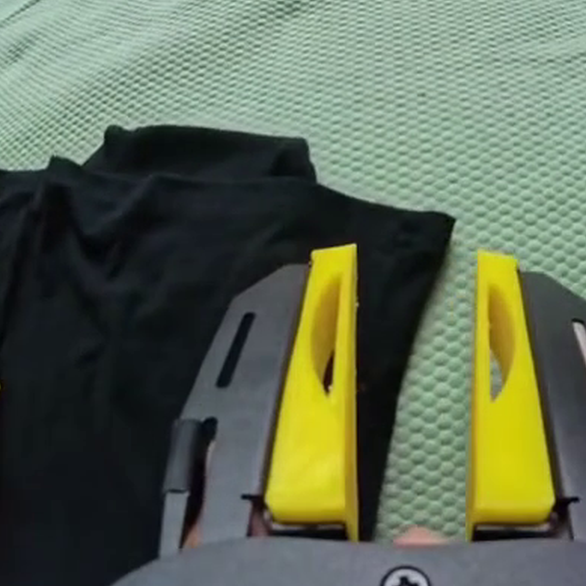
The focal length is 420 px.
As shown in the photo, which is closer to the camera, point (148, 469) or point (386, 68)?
point (148, 469)

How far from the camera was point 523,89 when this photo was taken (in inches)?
7.87

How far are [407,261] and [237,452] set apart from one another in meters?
0.135

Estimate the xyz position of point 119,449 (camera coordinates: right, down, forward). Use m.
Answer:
(-0.091, 0.077, 0.203)

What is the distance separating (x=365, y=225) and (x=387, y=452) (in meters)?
0.105

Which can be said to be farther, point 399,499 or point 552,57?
point 552,57

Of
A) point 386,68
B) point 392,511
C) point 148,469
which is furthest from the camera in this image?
point 386,68

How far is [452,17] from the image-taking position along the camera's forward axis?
23.0 cm

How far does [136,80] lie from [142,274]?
15.1 cm

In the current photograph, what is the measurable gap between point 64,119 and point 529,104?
320mm

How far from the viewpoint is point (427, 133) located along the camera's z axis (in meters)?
0.207

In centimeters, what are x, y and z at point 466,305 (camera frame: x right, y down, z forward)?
(7.7, 0.6, 17.7)

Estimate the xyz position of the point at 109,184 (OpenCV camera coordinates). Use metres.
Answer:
(-0.115, -0.063, 0.249)

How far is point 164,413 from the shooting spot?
200 mm

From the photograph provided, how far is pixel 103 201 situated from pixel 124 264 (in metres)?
0.047

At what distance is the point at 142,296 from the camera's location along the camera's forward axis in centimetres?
21.9

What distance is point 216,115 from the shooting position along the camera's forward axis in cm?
24.9

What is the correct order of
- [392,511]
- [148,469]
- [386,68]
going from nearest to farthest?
1. [392,511]
2. [148,469]
3. [386,68]

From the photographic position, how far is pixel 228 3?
282 mm

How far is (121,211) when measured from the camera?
23.5 cm

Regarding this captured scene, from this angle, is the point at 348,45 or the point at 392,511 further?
the point at 348,45

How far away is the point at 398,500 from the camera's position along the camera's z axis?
16.4cm

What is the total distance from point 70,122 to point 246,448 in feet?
0.987
